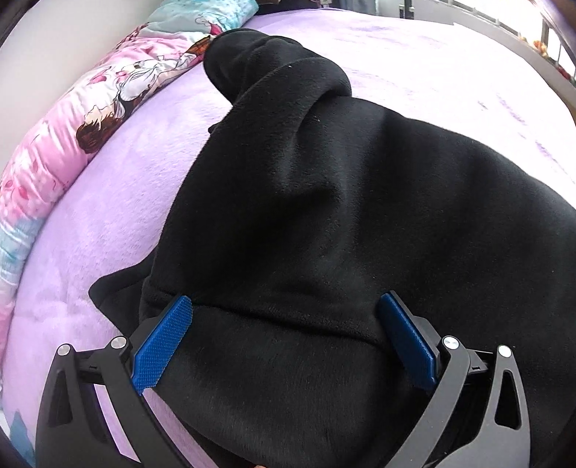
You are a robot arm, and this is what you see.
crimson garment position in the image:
crimson garment not visible
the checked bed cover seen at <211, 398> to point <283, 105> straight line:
no checked bed cover visible
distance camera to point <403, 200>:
11 cm
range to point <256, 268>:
10 cm
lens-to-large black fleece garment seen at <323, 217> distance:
10 cm
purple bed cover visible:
yep
